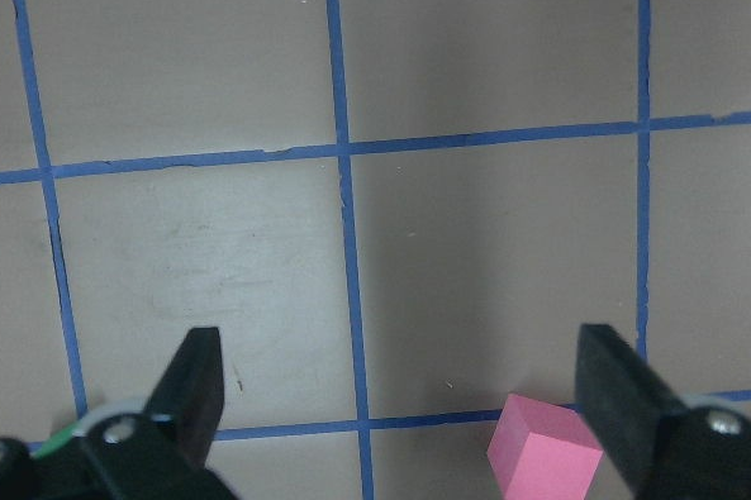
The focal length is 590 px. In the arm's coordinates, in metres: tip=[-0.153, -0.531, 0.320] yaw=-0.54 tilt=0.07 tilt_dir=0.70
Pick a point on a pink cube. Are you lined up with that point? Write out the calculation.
Pink cube: at (543, 455)
Spot straight below the gripper: (370, 188)
Offset right in the image ≈ 0.127 m
Offset up in the image ≈ -0.198 m
Image right, in the arm's axes = (cos(yaw), sin(yaw)) = (cos(-0.54), sin(-0.54)) = (0.858, -0.514)
Image up, in the arm's axes = (-sin(yaw), cos(yaw)) = (0.514, 0.858)
Move = offset right * image right + offset up * image up = 0.127 * (0.858, -0.514) + (-0.198) * (0.514, 0.858) = (0.007, -0.235) m
New position = tip + move = (-0.153, -0.531) + (0.007, -0.235) = (-0.146, -0.766) m
Length of the move = sqrt(0.007^2 + (-0.235)^2) = 0.235 m
Lined up (within 0.02 m)? 0.235 >= 0.02, so no
